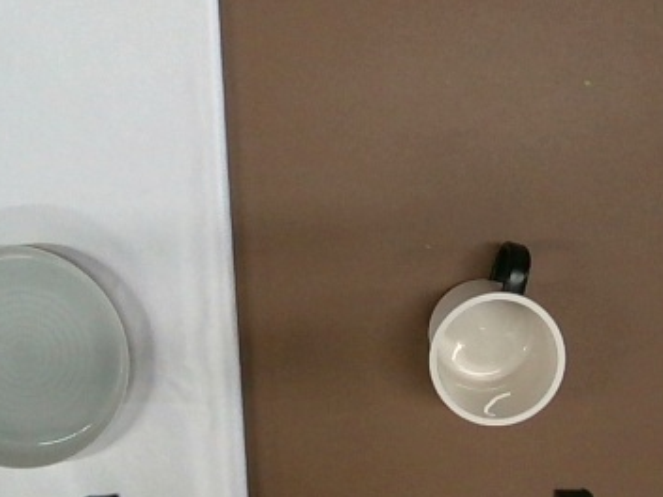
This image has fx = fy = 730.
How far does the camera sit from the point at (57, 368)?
Roughly 61.6 cm from the viewpoint.
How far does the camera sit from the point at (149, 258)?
Roughly 60.1 cm from the viewpoint.
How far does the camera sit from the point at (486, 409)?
Roughly 55.0 cm from the viewpoint.
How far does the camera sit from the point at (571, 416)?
Roughly 58.7 cm from the viewpoint.
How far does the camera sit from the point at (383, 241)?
Roughly 58.3 cm from the viewpoint.
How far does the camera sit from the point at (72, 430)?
Roughly 62.2 cm from the viewpoint.
